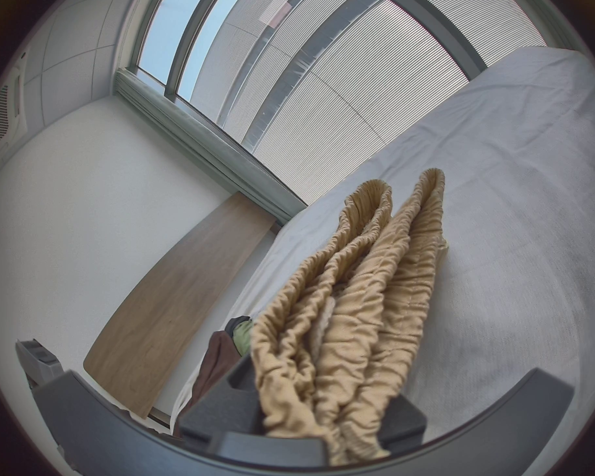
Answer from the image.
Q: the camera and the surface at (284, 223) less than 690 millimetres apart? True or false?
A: false
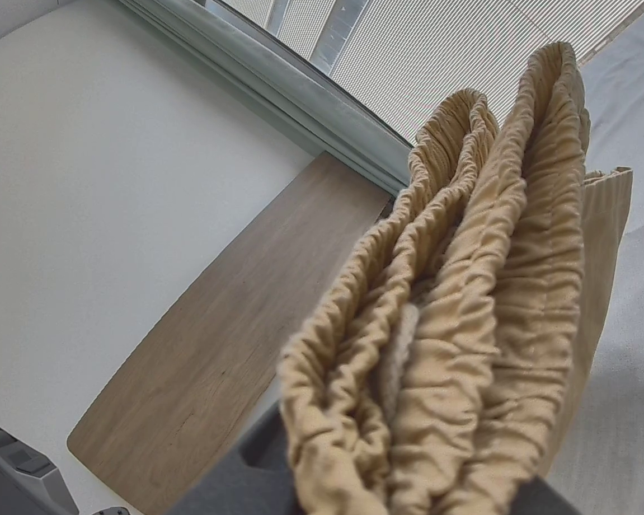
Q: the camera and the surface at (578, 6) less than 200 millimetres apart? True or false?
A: false
